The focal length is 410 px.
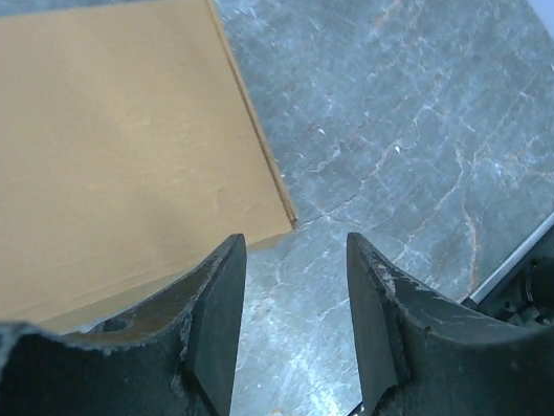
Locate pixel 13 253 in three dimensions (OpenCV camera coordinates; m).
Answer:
(-0.141, 0.024, 0.225)

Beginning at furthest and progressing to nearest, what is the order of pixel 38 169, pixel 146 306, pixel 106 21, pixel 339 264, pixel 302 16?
1. pixel 302 16
2. pixel 339 264
3. pixel 106 21
4. pixel 38 169
5. pixel 146 306

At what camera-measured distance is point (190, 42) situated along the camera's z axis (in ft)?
0.91

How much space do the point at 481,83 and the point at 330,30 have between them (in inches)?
7.28

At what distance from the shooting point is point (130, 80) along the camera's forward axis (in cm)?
26.1

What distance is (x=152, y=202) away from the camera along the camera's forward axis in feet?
0.82

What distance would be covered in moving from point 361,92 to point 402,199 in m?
0.11

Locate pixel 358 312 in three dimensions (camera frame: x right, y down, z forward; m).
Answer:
(0.025, 0.032, 0.127)

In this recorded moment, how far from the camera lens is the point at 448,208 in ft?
1.28

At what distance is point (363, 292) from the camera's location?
11.6 centimetres

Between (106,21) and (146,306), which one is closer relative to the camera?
(146,306)

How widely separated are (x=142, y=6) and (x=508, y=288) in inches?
15.43

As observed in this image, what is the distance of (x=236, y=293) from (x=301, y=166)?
0.23 meters

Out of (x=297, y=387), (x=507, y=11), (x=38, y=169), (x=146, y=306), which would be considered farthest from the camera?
(x=507, y=11)

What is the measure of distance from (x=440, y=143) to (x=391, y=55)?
0.10 meters

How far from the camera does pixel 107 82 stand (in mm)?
257

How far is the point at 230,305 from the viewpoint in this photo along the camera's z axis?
0.12 m

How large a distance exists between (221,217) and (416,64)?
0.29m

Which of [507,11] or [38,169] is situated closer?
[38,169]

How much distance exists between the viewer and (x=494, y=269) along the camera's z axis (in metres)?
0.39

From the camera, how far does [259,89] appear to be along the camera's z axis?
14.07 inches

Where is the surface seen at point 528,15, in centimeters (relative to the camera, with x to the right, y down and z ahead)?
(31.9, -24.4, 48.9)

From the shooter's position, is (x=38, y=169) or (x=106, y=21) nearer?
(x=38, y=169)
